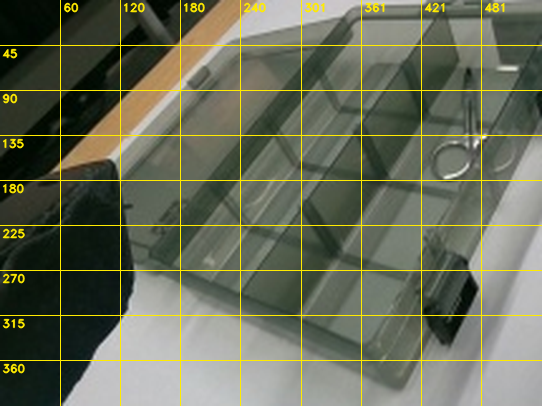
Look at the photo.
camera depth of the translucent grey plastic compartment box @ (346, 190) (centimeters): 25.9
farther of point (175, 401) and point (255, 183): point (255, 183)
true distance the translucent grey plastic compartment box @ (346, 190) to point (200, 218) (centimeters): 7.7
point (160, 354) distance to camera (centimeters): 28.0
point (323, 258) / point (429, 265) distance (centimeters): 7.1
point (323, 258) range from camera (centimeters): 25.7
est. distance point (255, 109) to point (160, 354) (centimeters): 17.1
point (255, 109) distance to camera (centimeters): 37.2
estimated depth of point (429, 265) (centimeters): 19.4
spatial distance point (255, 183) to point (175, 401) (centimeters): 11.9
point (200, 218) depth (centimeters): 28.6
